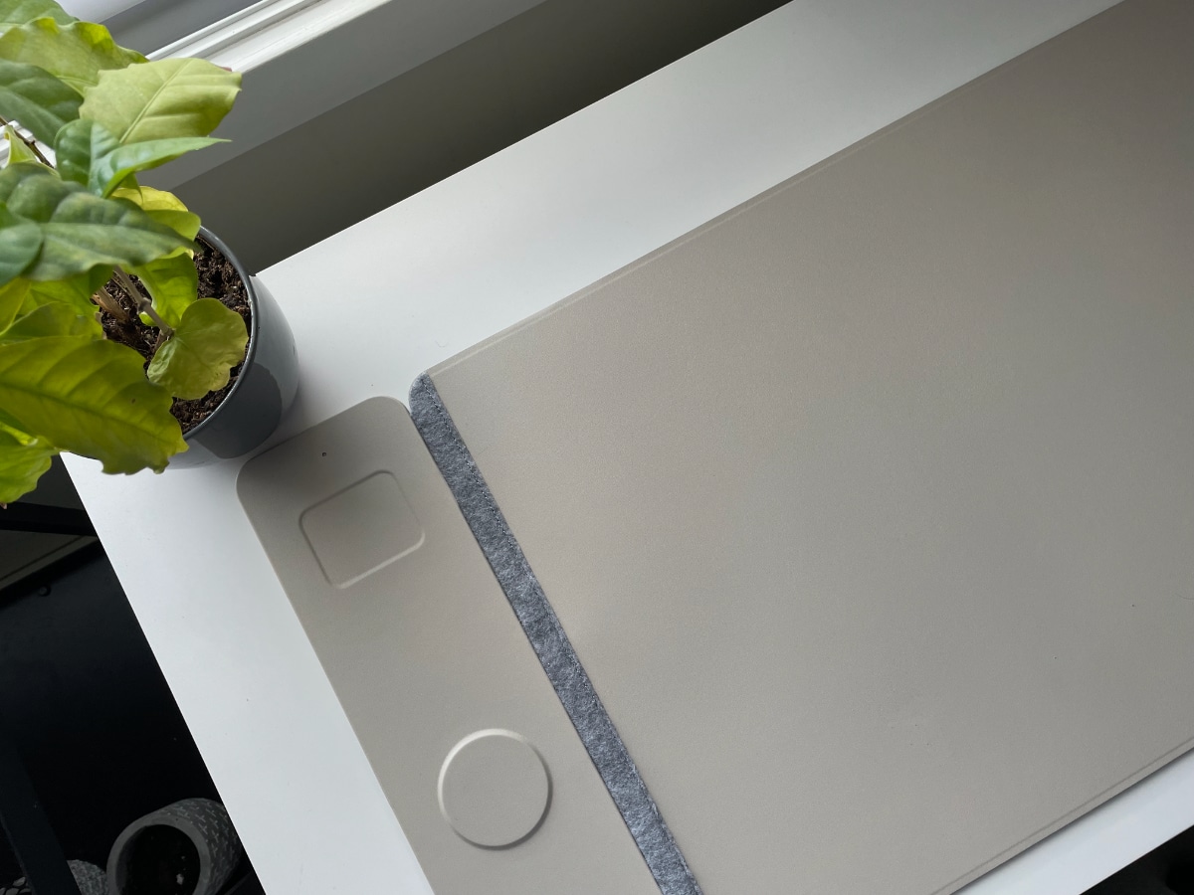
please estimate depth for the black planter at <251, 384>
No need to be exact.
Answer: From the viewpoint of this photo, the black planter at <251, 384> is 0.60 metres away.
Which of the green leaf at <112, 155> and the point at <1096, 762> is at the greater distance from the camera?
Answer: For the green leaf at <112, 155> versus the point at <1096, 762>, the deeper object is the point at <1096, 762>.
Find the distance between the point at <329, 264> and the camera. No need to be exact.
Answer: The range from the camera to the point at <329, 264> is 0.72 metres.
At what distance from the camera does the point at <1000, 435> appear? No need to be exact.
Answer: Relative to the camera, the point at <1000, 435> sits at a depth of 0.65 metres.
